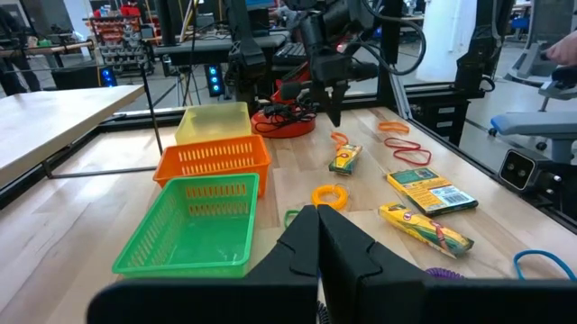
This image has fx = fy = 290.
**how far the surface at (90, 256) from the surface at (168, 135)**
38 cm.

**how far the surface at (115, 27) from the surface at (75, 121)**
550 cm.

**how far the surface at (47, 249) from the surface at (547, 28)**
313 cm.

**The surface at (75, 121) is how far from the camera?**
30 cm.

